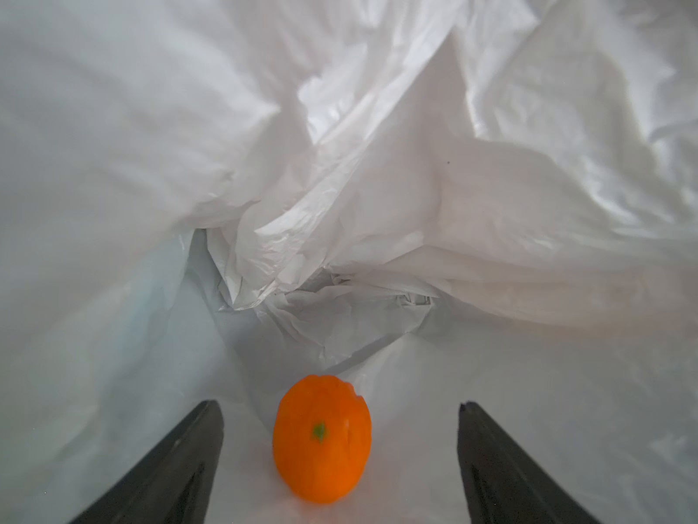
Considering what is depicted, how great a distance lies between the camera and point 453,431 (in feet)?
0.741

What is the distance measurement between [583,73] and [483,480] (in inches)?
4.43

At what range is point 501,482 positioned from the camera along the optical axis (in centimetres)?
7.4

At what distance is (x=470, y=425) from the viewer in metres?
0.088

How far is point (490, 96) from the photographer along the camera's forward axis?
3.81 inches

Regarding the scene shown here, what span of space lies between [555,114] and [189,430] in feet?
0.456

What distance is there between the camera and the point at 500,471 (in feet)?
0.240

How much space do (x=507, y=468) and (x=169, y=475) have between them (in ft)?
0.258

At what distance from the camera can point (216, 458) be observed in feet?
0.310

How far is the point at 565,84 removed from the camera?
9.1 centimetres

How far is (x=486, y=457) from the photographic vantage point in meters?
0.079

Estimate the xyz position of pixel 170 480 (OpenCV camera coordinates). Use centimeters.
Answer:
(-4.2, 4.8, 6.9)

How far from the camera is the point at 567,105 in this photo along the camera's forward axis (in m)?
0.093

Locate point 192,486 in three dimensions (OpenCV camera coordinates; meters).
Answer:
(-0.043, 0.058, 0.080)

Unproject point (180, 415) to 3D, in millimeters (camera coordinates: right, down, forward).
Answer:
(-108, 91, 185)
